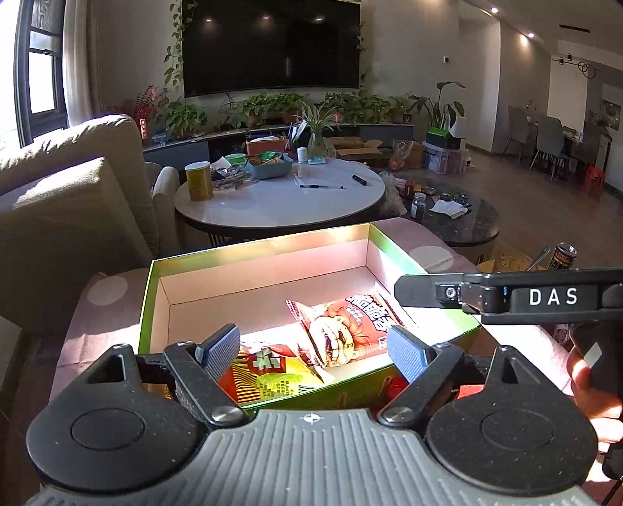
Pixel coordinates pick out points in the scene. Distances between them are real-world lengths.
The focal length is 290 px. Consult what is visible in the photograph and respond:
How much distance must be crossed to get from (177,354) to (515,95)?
15.775ft

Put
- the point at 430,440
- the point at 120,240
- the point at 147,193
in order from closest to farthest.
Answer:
the point at 430,440 → the point at 120,240 → the point at 147,193

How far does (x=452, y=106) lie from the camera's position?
2.750m

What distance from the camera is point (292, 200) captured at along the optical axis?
0.853m

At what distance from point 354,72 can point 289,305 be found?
2681mm

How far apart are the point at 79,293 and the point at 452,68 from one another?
380.1 centimetres

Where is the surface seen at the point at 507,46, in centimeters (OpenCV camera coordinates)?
(268.1, -286.6, 256.0)

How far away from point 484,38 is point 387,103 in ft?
7.249

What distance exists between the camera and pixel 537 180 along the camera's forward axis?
9.284ft

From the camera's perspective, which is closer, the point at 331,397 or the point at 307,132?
the point at 331,397

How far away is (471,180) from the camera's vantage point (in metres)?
2.468

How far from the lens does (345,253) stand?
1.224ft

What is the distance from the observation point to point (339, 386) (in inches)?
6.75

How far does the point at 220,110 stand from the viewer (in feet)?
6.981

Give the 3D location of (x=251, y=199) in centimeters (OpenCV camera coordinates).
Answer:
(-18.3, -16.4, 87.3)

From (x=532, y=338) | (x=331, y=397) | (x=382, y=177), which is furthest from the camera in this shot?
(x=382, y=177)

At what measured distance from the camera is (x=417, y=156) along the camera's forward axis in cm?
252.2

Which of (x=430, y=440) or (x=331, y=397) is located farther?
(x=331, y=397)

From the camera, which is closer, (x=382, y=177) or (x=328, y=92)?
(x=382, y=177)

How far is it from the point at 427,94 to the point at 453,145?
2.634 ft

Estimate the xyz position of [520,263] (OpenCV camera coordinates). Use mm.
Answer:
(375, 17, 429)

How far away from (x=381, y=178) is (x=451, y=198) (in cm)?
29.6

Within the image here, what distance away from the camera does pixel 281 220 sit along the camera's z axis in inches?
29.37
